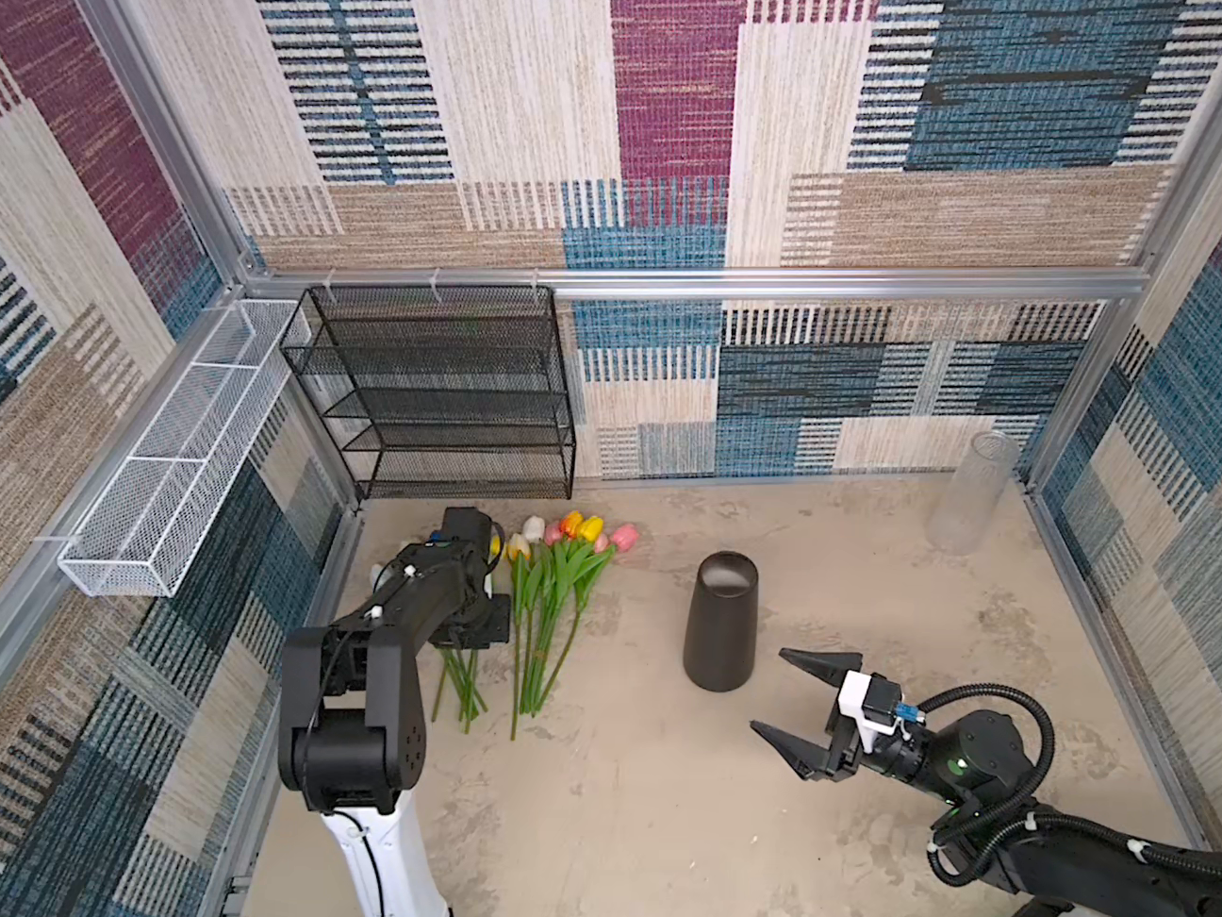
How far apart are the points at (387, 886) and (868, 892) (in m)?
0.531
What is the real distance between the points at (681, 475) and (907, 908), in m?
0.755
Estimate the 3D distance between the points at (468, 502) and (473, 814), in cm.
53.8
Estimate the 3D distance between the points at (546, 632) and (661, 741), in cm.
22.3
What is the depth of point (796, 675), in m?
0.746
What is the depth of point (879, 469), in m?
1.286
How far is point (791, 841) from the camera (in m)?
0.856
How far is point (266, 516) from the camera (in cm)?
101.4
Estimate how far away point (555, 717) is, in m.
0.960
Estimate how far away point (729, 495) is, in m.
1.253
